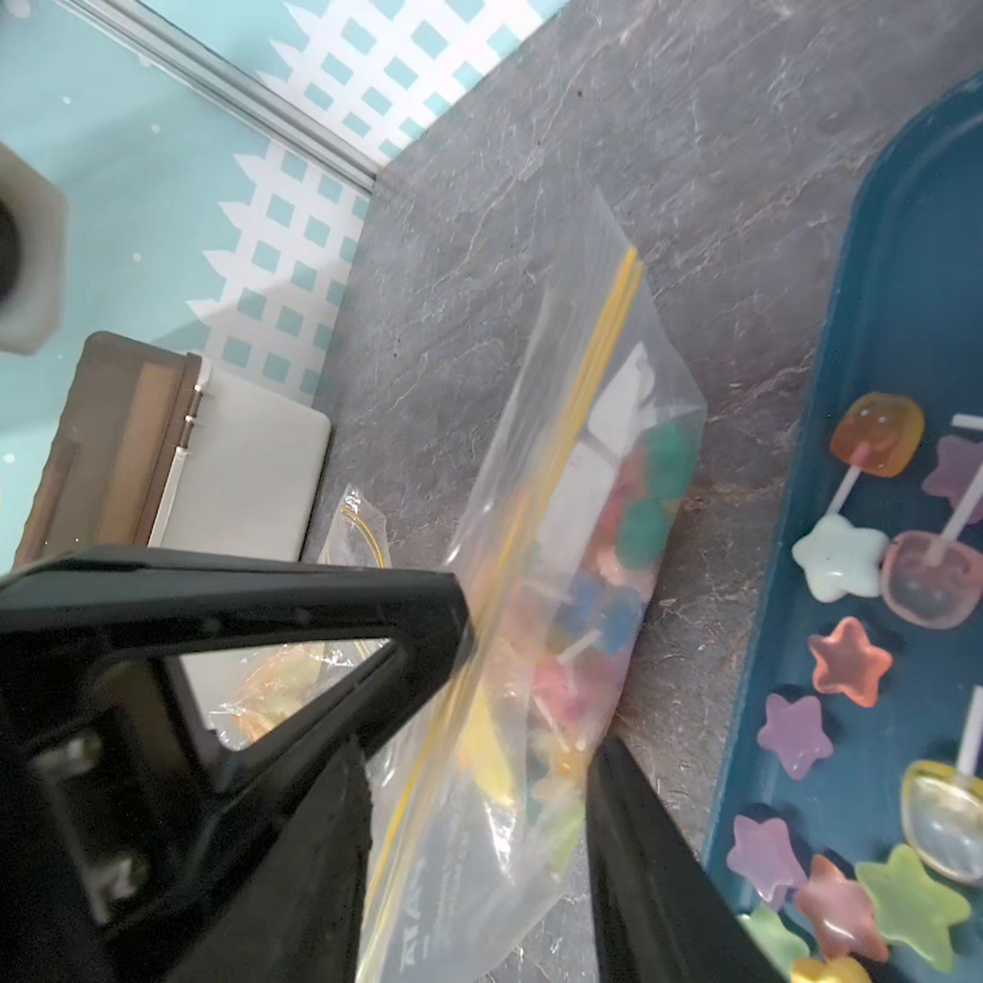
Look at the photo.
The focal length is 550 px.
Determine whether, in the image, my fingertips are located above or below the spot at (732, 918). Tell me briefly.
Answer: The fingertips appear above the spot at (732, 918) in the image.
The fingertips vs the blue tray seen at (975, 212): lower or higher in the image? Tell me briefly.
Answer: The fingertips are lower in the image.
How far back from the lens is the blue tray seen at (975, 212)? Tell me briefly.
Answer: 16.6 centimetres, roughly.
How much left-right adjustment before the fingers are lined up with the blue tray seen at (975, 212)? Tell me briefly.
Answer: It comes to 15.1 centimetres right.
